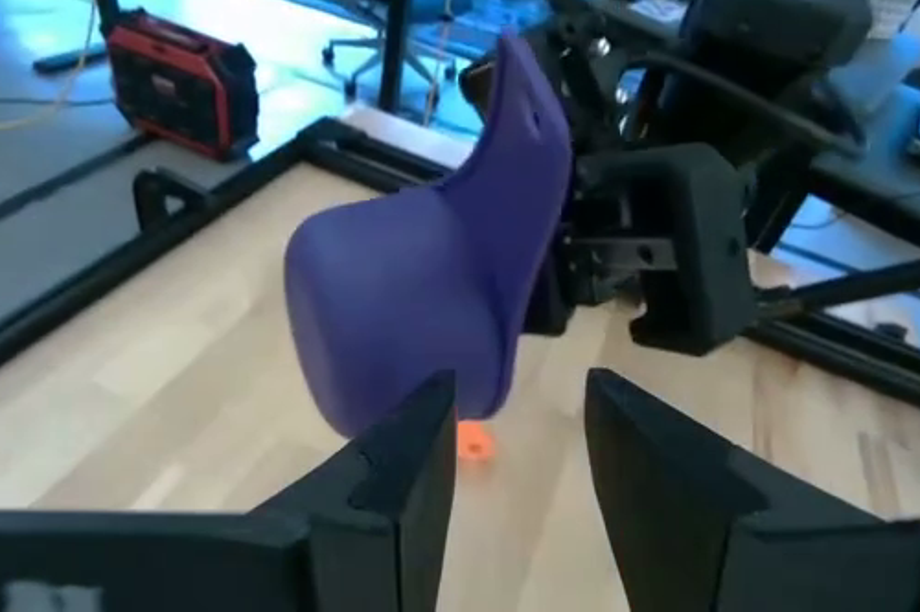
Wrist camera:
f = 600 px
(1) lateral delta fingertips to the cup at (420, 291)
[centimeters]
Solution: left 2.2 cm
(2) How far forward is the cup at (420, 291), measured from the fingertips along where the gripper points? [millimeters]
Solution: 50 mm
